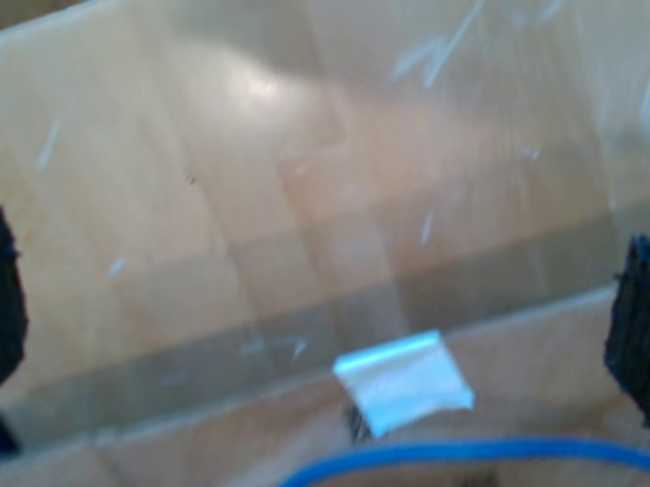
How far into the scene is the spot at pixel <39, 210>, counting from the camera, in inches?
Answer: Maybe 13.7 in.
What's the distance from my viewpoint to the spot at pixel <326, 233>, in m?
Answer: It's 0.354 m away.
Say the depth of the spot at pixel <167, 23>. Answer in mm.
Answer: Depth: 318 mm.
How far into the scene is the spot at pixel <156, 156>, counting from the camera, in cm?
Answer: Depth: 33.9 cm.
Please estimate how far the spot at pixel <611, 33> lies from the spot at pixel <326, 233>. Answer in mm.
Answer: Just about 183 mm.
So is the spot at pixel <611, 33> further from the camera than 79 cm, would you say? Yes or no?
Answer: No
